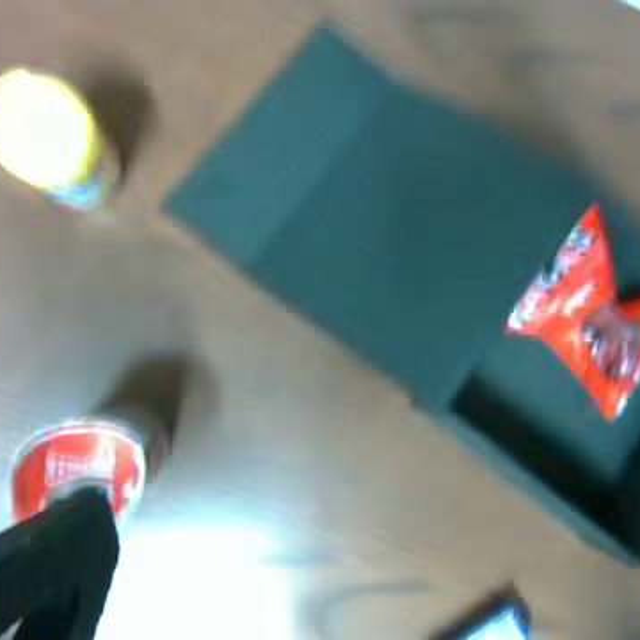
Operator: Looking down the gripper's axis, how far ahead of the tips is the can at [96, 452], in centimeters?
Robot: 19.1 cm
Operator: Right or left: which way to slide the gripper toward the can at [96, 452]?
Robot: Left
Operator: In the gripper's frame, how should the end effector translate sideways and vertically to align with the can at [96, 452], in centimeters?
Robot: Left: 15.9 cm, then down: 14.1 cm
